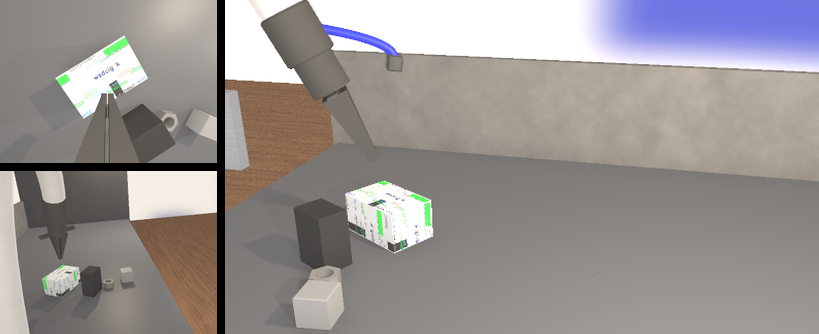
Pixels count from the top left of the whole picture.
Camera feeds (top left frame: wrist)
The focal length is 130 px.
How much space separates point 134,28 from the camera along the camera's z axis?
258 millimetres

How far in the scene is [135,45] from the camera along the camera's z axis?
0.862 ft

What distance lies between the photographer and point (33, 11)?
0.773 feet

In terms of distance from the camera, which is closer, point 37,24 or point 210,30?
point 37,24

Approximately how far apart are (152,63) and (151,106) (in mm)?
95

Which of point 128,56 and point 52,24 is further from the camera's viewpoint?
point 52,24

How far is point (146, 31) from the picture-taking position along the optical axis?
261 millimetres

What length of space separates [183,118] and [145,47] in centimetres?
18.5

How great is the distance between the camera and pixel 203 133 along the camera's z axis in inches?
10.11

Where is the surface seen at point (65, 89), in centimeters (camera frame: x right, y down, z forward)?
(-6.6, 1.2, 19.7)

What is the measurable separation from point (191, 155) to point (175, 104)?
0.141 metres

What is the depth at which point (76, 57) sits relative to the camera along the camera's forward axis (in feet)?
0.836

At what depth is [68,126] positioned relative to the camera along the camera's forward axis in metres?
0.273

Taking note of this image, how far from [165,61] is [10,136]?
0.359 m

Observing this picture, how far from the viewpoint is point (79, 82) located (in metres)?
0.197

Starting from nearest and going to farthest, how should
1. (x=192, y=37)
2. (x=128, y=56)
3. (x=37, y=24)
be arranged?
1. (x=128, y=56)
2. (x=37, y=24)
3. (x=192, y=37)

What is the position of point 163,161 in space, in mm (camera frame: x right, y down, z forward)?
(132, 191, 309)
